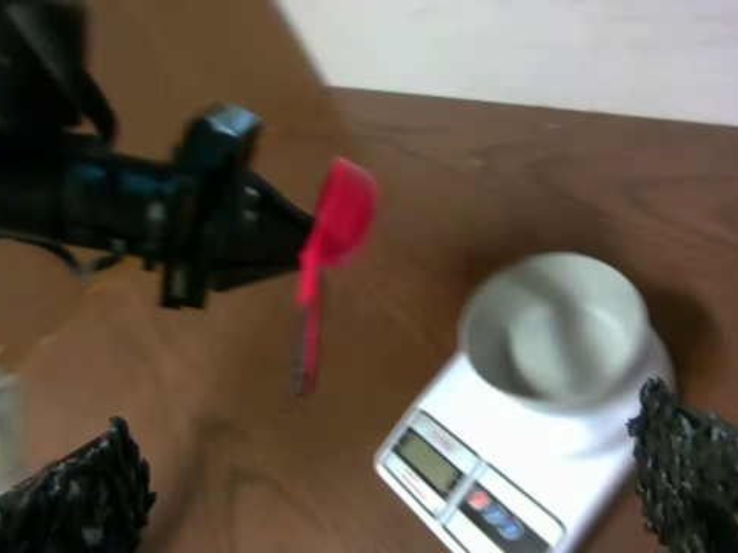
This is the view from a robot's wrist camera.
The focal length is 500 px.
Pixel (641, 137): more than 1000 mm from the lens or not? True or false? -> false
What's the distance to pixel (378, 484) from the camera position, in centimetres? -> Somewhere near 41 cm.
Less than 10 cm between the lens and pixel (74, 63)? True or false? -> false
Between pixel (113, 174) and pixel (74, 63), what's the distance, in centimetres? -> I'd say 5 cm.
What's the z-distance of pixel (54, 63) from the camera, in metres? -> Looks like 0.23 m.
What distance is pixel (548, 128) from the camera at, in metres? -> Pixel (548, 128) sits about 0.61 m away.
